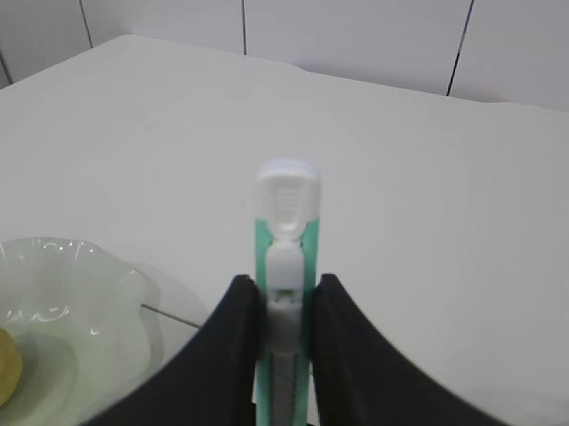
(1) How far is point x=142, y=216 to point x=58, y=44, in cm?
Solution: 83 cm
(2) closest to cam between point x=319, y=87 and point x=58, y=44?
Solution: point x=319, y=87
(3) which one closer to camera, point x=118, y=356 or point x=356, y=349?
Solution: point x=356, y=349
(4) What's the z-distance of point x=142, y=216 from the camera, in cm?
Solution: 50 cm
(5) please estimate depth for point x=196, y=336
Report lengths in cm.
Solution: 9 cm
(6) Give the depth of point x=396, y=308 relative to the camera. Report lengths in cm.
Solution: 40 cm
(7) How far do you reckon point x=118, y=356 is from point x=396, y=308, in cm?
Solution: 24 cm
(8) Straight-line distance, point x=356, y=349 to point x=319, y=87, in cm?
Solution: 73 cm
